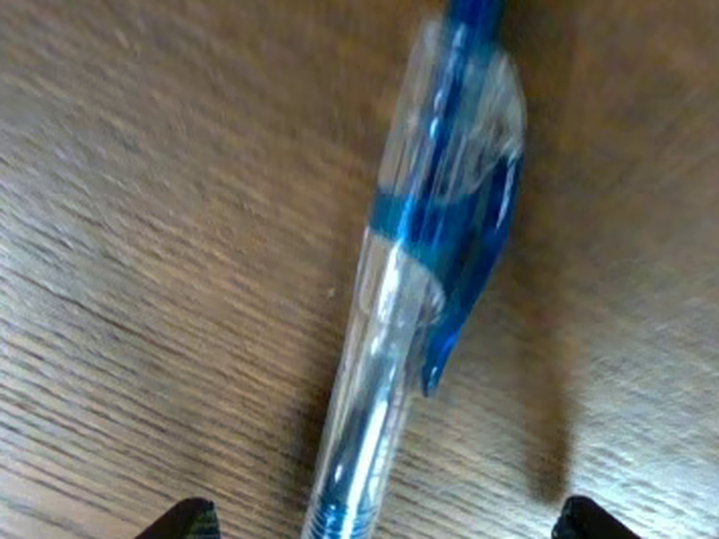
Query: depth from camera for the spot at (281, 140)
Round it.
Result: 8 centimeters
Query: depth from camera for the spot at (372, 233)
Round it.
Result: 8 centimeters
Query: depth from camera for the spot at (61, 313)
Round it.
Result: 9 centimeters
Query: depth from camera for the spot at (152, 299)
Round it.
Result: 9 centimeters
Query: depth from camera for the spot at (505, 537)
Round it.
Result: 10 centimeters
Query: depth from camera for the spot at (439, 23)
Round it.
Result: 7 centimeters
